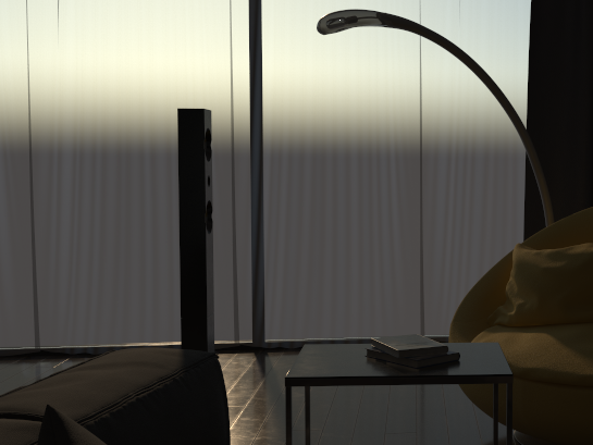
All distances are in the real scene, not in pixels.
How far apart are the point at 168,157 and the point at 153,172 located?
0.13 metres

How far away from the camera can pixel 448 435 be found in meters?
3.90

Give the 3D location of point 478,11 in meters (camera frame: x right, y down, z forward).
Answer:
(1.09, -1.28, 5.71)

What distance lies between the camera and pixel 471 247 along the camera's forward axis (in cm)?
579

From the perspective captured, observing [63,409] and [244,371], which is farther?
[244,371]

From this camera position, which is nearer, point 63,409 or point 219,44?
point 63,409

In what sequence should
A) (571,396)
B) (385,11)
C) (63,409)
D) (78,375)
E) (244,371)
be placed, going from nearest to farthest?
(63,409) < (78,375) < (571,396) < (244,371) < (385,11)

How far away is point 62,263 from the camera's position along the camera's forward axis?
5803 mm

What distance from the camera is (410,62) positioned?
5701 mm

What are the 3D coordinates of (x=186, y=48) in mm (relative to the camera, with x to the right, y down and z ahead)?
(-613, -1001, 5748)

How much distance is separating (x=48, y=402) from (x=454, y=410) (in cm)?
267

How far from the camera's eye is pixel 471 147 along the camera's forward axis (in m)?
5.75

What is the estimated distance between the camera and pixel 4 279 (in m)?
5.81

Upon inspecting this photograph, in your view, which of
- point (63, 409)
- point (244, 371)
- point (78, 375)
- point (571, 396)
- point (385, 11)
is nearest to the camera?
point (63, 409)

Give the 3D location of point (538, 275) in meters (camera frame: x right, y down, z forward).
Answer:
(1.01, 0.23, 3.96)

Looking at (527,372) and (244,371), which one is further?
(244,371)

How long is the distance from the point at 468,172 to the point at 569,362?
249 centimetres

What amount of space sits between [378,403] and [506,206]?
1789 millimetres

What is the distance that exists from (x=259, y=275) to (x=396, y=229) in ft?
2.78

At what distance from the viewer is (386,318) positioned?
581cm

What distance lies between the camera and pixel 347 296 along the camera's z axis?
227 inches

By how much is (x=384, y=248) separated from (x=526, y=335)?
2054 mm

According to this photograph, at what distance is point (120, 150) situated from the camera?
5.79 m
